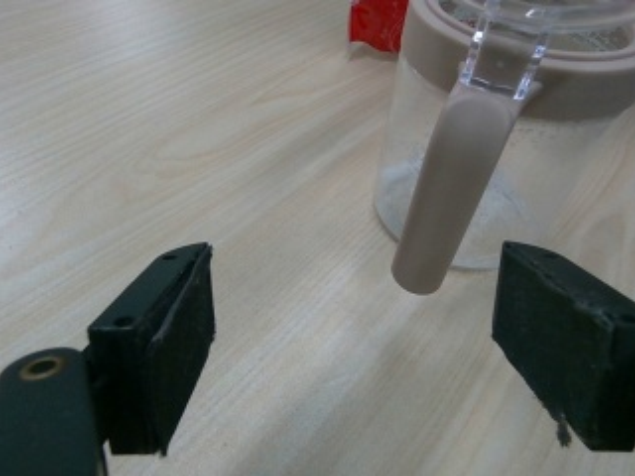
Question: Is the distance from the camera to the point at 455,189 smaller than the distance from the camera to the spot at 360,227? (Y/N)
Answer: Y

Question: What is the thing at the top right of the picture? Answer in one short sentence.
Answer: It is a clear container with a beige rim and a beige handle.

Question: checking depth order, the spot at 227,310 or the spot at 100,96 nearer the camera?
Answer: the spot at 227,310

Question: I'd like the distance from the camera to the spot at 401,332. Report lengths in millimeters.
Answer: 166 millimetres

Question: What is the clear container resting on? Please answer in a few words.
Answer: A light wood-grain surface

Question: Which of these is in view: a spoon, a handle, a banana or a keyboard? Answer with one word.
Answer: Handle

